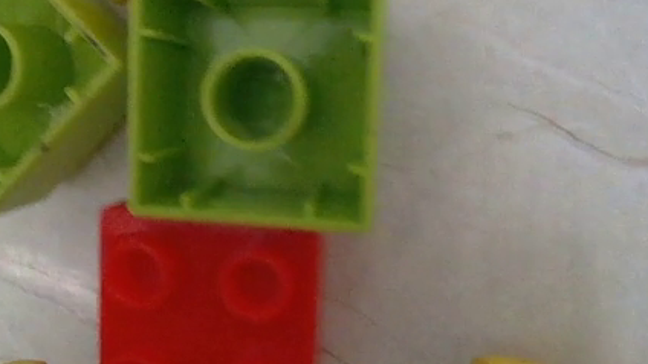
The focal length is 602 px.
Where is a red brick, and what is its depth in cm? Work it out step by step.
Position in the image: (210, 323)
Opposite edges: (100, 307), (317, 336)
Span in pixels = sqrt((317 - 100)**2 + (336 - 307)**2) = 219 px
Actual span ~ 3.1 cm
Depth = focal length * actual span / span in pixels = 602 * 3.1 / 219 = 8.5 cm
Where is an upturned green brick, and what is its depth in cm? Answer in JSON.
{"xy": [256, 94], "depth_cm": 8.3}
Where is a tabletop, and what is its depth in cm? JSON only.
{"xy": [561, 25], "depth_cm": 8.8}
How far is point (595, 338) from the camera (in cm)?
9.2
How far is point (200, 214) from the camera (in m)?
0.077
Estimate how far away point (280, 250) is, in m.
0.078
